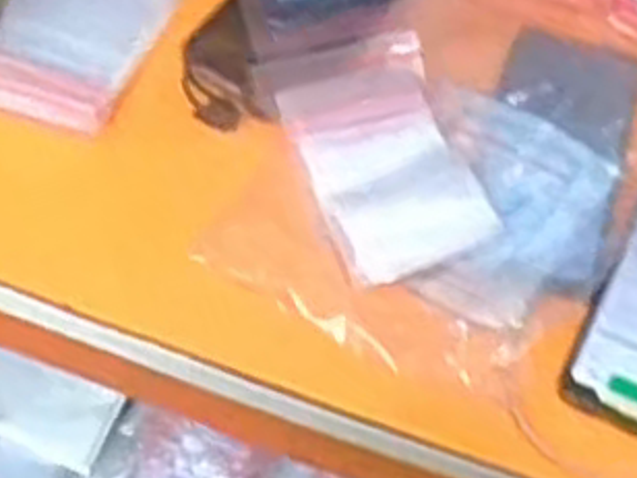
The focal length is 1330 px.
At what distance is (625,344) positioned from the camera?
659 mm

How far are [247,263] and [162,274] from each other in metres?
0.042

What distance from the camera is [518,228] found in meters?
0.697

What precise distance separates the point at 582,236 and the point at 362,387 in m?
0.147

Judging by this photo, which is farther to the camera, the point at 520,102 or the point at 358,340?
the point at 520,102

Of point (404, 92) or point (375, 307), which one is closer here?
point (375, 307)

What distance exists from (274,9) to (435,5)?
9.0cm

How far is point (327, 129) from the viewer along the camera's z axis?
712mm

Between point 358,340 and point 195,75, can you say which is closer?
point 358,340

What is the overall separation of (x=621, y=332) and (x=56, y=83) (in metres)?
0.322

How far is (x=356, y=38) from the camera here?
74.8cm

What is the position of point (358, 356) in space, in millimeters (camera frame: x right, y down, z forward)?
(19, 57, 640)

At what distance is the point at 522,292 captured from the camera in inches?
26.46

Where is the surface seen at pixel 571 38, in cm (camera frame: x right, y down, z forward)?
(13.8, -10.9, 74.7)

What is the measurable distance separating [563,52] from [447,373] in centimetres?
21.0

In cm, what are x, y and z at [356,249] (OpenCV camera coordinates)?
(1.9, 0.5, 67.1)

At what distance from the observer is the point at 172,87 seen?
0.724 metres

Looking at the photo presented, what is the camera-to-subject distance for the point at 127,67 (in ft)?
2.395

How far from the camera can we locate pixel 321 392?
641mm

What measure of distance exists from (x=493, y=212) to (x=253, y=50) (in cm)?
16.2

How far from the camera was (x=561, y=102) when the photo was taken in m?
0.731
